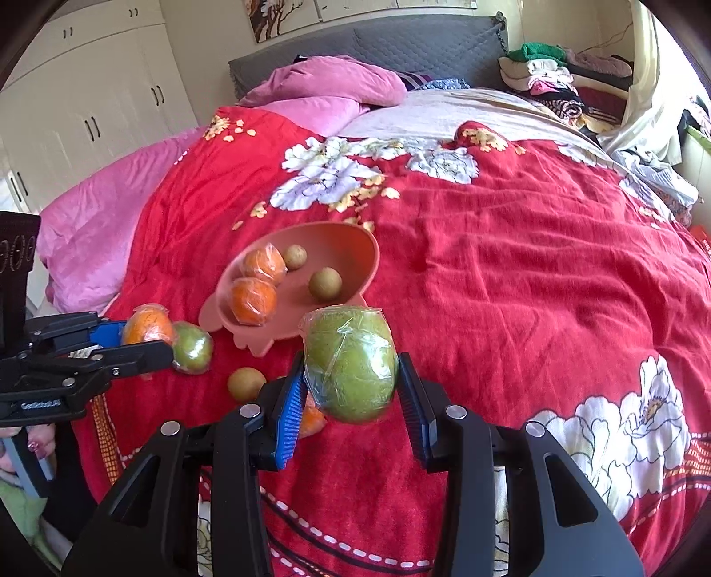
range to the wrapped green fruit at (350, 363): 3.6 in
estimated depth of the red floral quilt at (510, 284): 7.1 in
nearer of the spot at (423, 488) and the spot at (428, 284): The spot at (423, 488)
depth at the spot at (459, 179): 12.4 in
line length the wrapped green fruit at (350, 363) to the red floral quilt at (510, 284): 6.0 in
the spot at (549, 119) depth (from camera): 21.4 in
